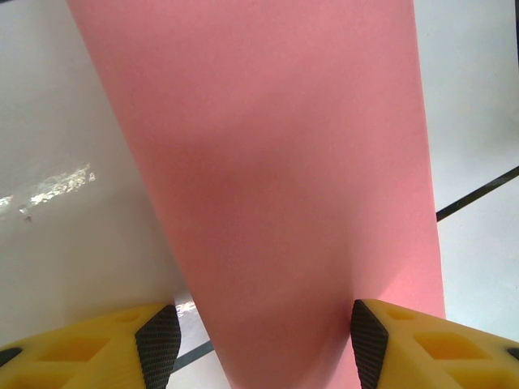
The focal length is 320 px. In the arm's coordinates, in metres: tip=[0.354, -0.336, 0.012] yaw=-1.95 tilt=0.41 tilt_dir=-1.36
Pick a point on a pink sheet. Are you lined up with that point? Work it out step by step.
Pink sheet: pixel (271, 115)
Spot straight below the gripper: (262, 312)
Gap right in the picture ≈ 0.002 m
Gap up in the picture ≈ 0.056 m
Picture right, in the arm's axes = (cos(yaw), sin(yaw)) = (cos(-1.95), sin(-1.95)) = (-0.370, -0.929)
Picture up, in the arm's axes = (-sin(yaw), cos(yaw)) = (0.929, -0.370)
Move = gap right · picture right + gap up · picture up = 0.002 · (-0.370, -0.929) + 0.056 · (0.929, -0.370) = (0.051, -0.023) m
New position = tip + move = (0.354, -0.336) + (0.051, -0.023) = (0.405, -0.359) m
Length of the move = √(0.051² + (-0.023)²) = 0.056 m
Lined up (within 0.02 m)? 0.056 ≥ 0.02, so no
